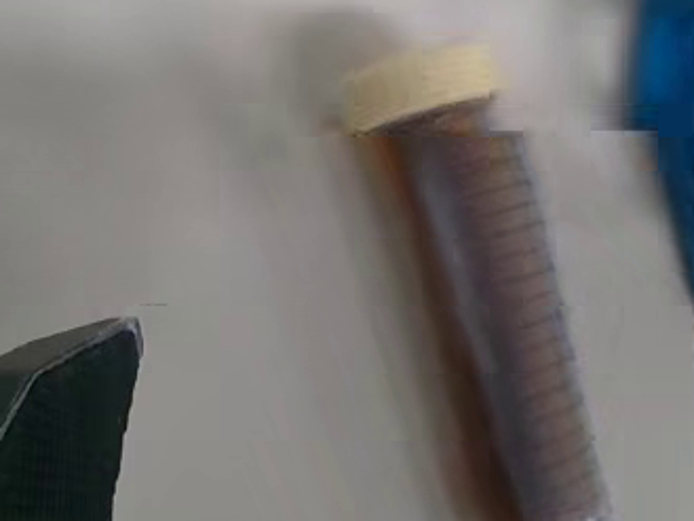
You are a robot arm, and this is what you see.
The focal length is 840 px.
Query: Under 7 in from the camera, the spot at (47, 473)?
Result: Yes.
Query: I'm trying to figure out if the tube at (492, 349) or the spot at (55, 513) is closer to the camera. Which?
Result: The spot at (55, 513).
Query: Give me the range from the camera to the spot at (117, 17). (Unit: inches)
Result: About 6.3 in.
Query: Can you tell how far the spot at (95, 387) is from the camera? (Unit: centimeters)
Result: About 8.7 cm.
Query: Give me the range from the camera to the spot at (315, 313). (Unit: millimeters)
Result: About 173 mm.
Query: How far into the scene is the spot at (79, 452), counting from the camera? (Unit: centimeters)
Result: About 8.2 cm.
